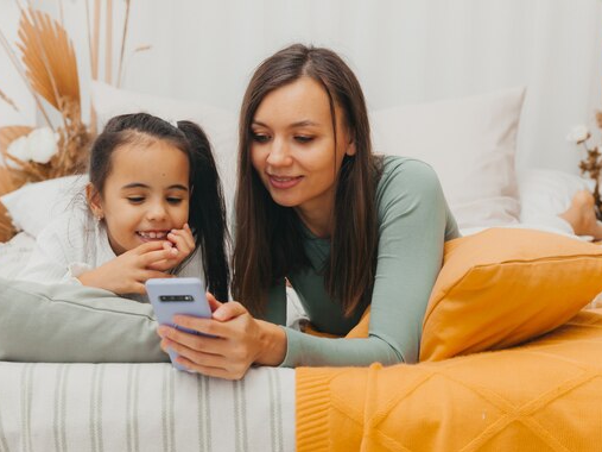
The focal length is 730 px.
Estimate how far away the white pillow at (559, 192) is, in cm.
237.1
